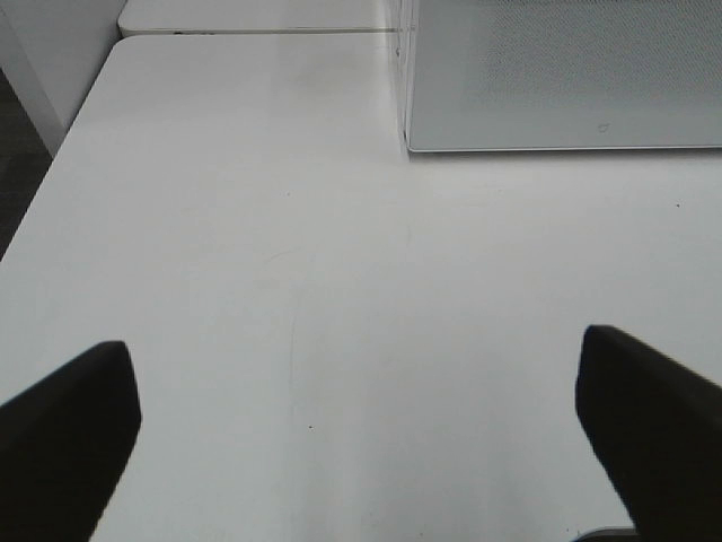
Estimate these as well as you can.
Input: Relative to the hand, does the microwave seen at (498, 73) fall on the left or right?
Output: Right.
Input: After going 7.8 inches forward, am I still short of the microwave? Return a boolean.
Output: True
